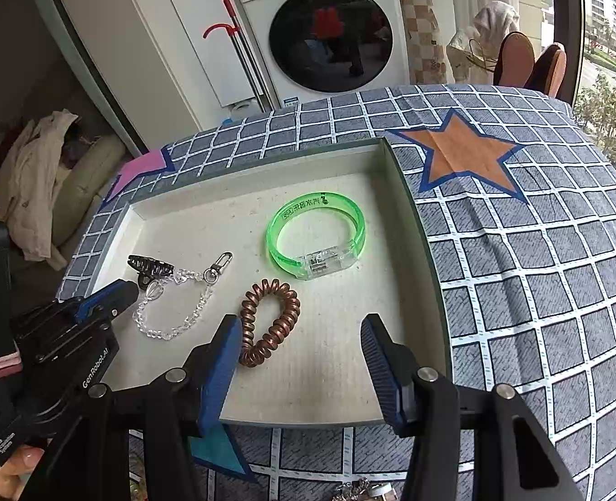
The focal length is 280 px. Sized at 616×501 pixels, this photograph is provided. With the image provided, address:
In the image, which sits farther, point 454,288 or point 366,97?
point 366,97

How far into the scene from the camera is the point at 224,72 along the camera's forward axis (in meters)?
1.001

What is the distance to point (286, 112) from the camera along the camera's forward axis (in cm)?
36.1

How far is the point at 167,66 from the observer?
698 mm

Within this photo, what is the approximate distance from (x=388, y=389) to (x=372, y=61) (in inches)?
48.10

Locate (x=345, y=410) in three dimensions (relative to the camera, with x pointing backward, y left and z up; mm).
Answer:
(-140, -22, -91)

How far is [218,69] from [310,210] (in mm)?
1130

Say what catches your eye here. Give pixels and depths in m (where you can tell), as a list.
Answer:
- clip [151,264]: 0.222 m
- chain [190,277]
- bangle [324,261]
- cloth [535,259]: 0.159 m
- hair tie [292,309]
- tray [330,386]: 0.151 m

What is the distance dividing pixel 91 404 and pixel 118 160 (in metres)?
1.165

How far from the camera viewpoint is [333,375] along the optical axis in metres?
0.155

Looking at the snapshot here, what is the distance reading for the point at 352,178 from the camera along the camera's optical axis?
0.247 m

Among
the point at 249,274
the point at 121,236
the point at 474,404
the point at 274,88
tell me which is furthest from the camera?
the point at 274,88

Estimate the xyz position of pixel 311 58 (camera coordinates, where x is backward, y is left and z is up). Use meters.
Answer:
(-0.945, -0.019, 0.778)

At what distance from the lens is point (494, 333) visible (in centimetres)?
14.2

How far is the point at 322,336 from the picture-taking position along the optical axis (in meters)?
0.171

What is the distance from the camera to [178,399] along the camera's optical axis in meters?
0.065

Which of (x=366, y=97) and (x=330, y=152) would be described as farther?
(x=366, y=97)

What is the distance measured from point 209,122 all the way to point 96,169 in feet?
1.599
